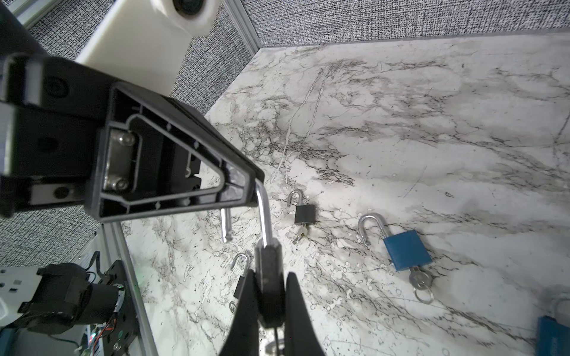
Which of the black padlock located at x=268, y=268 or the spot at pixel x=378, y=198 is the shorter distance from the camera?
The black padlock located at x=268, y=268
What depth does the camera see the spot at pixel x=262, y=78 at (centimetres)?
61.0 cm
Which object has the greater depth, the spot at pixel x=141, y=82 or the spot at pixel x=461, y=301?
The spot at pixel x=461, y=301
depth of the spot at pixel x=446, y=285
[centimetres]
20.8 cm
Of the two, the spot at pixel x=359, y=24 and the spot at pixel x=442, y=133, which is closest to the camera?
The spot at pixel x=442, y=133
Can you measure the spot at pixel x=461, y=301 to the spot at pixel x=141, y=82 (centimetres)?
32.5 cm
